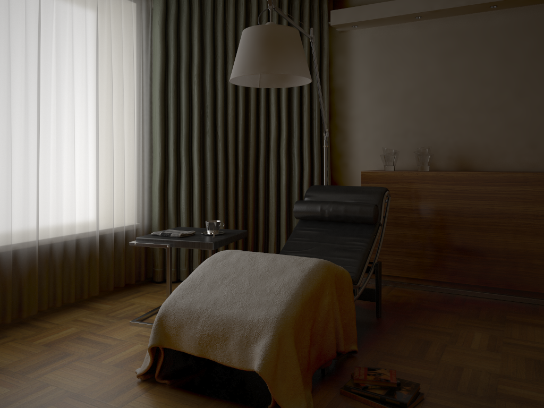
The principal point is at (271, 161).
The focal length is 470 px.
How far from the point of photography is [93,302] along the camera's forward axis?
3239mm

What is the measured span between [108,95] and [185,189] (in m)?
0.92

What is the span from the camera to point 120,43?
350 cm

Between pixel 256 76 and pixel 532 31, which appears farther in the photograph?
pixel 532 31

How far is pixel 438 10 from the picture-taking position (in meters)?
3.70

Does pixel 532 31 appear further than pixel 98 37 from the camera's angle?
Yes

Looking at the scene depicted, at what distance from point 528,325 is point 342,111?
2268 mm

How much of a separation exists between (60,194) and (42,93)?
25.7 inches

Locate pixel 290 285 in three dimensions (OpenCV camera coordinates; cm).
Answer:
(8, 52, 199)

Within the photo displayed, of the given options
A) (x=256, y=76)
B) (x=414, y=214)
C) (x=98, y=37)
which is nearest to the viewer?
(x=256, y=76)

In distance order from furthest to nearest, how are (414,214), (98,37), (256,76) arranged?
(414,214)
(98,37)
(256,76)

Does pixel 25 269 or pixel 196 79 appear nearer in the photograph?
pixel 25 269

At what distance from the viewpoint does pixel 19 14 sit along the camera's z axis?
2815 mm

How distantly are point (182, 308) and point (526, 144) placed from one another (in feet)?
9.62

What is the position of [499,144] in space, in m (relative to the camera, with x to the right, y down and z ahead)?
(1.79, -0.14, 3.69)

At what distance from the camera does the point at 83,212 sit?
3.19 metres

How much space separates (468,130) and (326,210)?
1.53 meters

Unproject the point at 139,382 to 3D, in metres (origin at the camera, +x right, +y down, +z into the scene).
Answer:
(-0.58, 0.97, 2.06)

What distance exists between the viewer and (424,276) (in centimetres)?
354

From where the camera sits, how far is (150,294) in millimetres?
3445

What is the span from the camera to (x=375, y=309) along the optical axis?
309 cm

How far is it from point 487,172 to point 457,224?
0.43m

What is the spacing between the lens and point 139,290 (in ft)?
11.6
